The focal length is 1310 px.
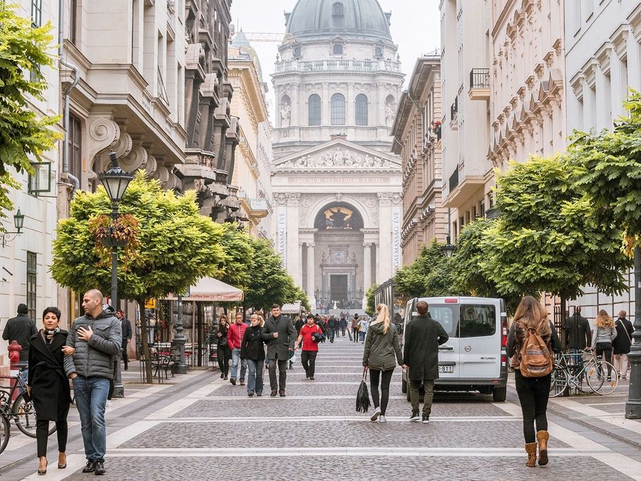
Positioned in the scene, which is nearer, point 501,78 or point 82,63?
point 82,63

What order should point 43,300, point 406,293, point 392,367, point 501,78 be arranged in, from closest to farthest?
point 392,367
point 43,300
point 501,78
point 406,293

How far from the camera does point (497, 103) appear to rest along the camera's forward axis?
1899 inches

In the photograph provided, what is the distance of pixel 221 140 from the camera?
188 feet

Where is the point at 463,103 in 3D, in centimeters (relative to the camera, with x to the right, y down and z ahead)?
(601, -575, 5502)

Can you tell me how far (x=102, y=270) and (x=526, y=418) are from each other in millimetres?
15197

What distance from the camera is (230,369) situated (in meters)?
29.0

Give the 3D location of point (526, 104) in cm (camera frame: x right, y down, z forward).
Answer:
(640, -422, 4058)

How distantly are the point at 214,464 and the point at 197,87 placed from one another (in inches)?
1427

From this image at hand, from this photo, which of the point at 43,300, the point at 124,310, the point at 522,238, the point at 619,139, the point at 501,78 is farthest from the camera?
the point at 501,78

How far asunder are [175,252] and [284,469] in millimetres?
15167

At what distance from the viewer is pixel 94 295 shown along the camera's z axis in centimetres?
1174

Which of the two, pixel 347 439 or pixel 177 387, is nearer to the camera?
pixel 347 439

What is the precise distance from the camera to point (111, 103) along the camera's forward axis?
32513mm

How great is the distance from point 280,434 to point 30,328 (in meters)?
5.43

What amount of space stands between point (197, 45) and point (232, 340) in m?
22.4

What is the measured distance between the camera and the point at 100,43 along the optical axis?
109ft

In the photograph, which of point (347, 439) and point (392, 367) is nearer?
point (347, 439)

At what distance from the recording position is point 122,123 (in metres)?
34.5

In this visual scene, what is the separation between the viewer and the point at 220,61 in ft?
193

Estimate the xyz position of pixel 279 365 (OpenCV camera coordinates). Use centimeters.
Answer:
(-73, 224, 2356)

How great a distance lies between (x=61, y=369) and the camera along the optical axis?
38.3ft

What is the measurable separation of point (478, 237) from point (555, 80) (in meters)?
6.45
